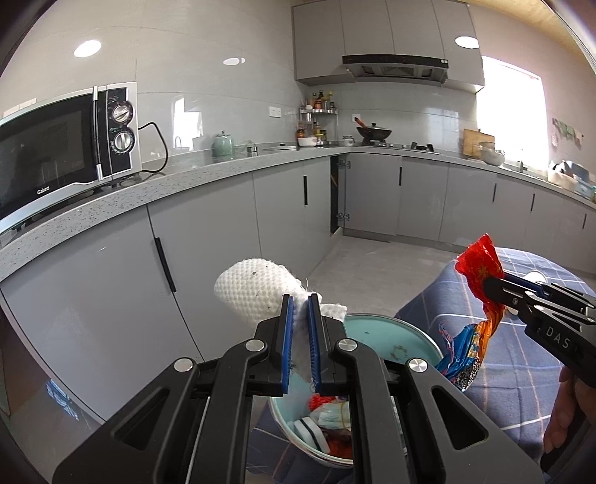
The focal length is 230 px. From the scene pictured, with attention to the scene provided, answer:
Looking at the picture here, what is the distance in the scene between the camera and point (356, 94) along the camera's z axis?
6.303 feet

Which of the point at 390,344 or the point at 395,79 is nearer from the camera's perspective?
the point at 390,344

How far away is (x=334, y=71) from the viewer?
5.338 feet

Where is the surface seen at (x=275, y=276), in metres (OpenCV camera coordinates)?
(-0.015, 0.021, 0.148)

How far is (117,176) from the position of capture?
0.413 meters

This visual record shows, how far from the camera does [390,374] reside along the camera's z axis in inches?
2.69

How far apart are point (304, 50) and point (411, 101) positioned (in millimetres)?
1151

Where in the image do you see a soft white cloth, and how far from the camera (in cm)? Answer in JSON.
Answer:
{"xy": [253, 290], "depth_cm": 14.4}

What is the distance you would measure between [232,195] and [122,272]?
0.394 m

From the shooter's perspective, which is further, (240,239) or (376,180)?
(376,180)

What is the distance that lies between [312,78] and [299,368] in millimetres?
2367

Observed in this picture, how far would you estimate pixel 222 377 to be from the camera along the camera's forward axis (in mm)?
60

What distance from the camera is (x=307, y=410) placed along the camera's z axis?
33.5cm

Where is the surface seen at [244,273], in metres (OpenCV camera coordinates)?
(-0.037, 0.020, 0.156)

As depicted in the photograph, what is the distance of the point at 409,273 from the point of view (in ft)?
4.703

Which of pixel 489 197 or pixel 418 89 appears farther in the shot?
pixel 418 89

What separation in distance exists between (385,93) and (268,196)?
1.901m

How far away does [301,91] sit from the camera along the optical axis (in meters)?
1.975
